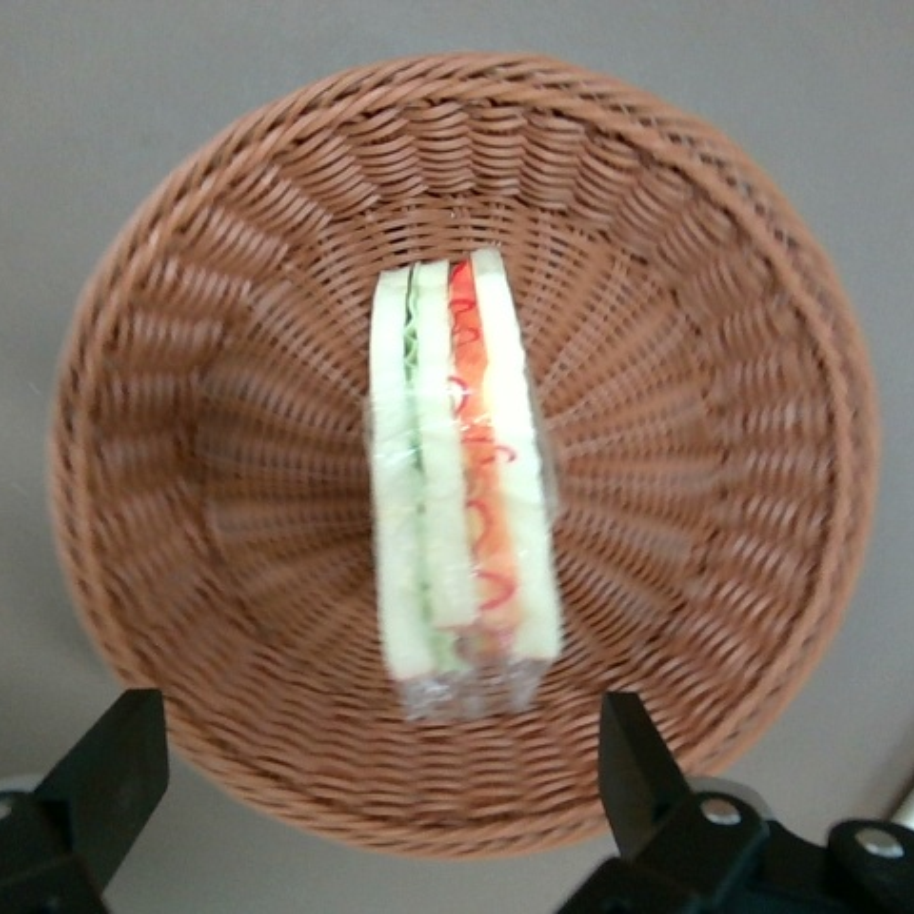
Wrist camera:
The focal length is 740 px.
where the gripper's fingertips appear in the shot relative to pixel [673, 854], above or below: above
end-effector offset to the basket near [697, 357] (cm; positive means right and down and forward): [+11, -7, +14]
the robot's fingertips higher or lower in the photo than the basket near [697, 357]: lower
